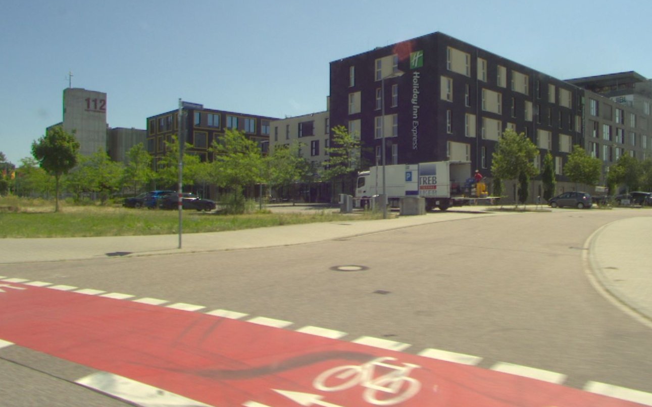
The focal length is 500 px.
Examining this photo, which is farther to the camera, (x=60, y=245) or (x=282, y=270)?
(x=60, y=245)

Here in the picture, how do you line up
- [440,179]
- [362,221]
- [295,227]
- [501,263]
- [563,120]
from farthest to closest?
[563,120] → [440,179] → [362,221] → [295,227] → [501,263]

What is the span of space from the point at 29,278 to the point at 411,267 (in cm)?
689

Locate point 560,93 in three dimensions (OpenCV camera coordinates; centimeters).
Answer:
(3169, -1430, 6518)

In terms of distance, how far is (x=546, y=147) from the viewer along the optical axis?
204 feet

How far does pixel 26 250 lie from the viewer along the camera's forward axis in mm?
12771

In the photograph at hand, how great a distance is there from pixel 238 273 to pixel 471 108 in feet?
151

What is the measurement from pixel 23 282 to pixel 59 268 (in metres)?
1.64

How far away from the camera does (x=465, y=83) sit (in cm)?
4981

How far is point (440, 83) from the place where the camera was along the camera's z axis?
4684 centimetres

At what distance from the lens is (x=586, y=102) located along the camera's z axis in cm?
7045

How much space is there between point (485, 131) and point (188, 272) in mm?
48372

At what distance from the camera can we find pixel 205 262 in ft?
35.0

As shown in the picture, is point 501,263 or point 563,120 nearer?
point 501,263

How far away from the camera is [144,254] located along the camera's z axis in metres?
12.0

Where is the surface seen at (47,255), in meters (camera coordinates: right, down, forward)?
(-6.37, 1.15, 11.73)

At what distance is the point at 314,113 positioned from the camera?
78.1 metres

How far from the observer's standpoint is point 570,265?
1081 centimetres

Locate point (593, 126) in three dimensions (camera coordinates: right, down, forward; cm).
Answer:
(4047, -1121, 7281)

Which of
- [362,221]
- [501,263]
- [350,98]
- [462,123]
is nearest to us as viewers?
[501,263]

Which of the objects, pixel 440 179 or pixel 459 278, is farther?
pixel 440 179

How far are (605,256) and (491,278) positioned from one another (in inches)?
218

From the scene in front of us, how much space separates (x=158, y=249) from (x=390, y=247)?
6125 millimetres
